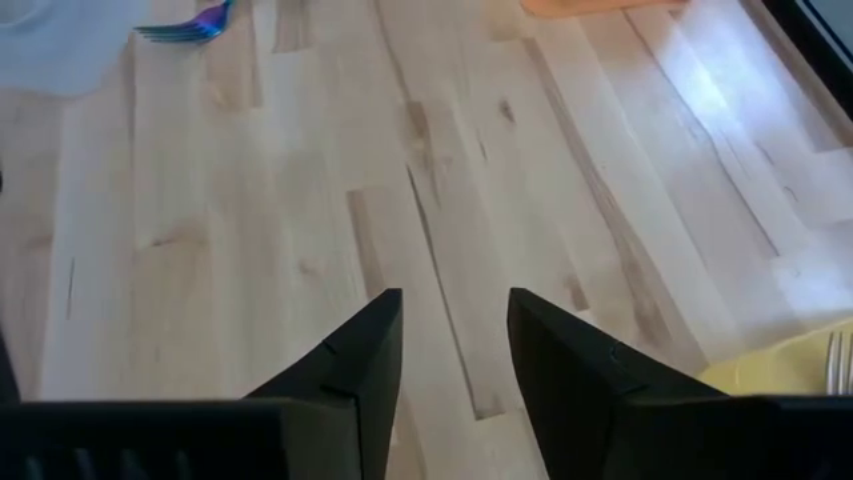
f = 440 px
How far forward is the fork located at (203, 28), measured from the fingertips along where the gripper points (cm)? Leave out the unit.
26.8

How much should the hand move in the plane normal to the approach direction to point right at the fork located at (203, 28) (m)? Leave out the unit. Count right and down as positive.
[-0.181, -0.090]

